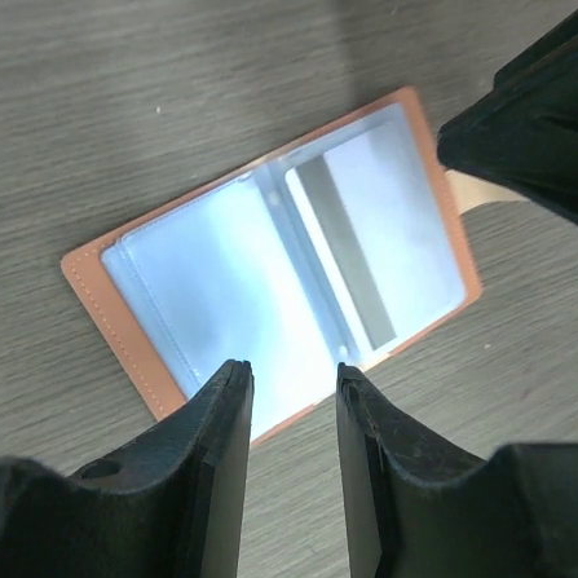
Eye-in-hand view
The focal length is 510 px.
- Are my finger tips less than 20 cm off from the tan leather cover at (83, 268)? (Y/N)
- Y.
